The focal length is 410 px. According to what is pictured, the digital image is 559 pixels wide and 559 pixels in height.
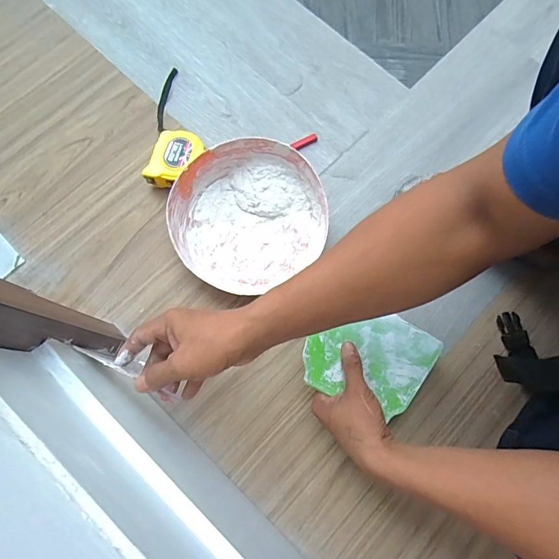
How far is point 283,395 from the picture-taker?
53.3 cm

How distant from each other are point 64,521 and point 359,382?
31.4 cm

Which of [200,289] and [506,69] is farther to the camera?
[506,69]

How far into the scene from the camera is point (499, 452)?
392mm

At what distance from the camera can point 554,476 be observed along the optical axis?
0.34 meters

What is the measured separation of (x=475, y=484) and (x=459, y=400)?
181 millimetres

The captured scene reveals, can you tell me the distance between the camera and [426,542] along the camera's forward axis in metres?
0.49

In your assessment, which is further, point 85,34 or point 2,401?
point 85,34

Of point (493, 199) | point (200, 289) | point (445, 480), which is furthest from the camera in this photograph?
point (200, 289)

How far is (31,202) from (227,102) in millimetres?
326

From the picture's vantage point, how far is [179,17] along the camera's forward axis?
67.3cm

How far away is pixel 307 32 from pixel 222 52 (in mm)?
145

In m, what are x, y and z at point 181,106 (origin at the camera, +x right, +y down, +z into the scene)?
(-0.152, -0.269, 0.633)

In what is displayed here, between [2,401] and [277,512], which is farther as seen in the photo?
[277,512]

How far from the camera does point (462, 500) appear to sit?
0.37 meters

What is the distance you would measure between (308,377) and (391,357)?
0.11 meters

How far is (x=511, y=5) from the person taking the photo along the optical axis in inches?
27.34

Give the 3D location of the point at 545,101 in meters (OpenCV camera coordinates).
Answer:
(0.177, -0.118, 0.271)

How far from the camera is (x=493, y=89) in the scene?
660 mm

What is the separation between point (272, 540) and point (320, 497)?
79 millimetres

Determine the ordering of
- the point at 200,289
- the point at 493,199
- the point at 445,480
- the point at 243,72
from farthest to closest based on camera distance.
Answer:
the point at 243,72 > the point at 200,289 > the point at 445,480 > the point at 493,199

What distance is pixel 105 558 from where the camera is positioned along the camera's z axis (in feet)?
0.71

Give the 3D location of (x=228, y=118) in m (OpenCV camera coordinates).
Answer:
(-0.079, -0.249, 0.631)
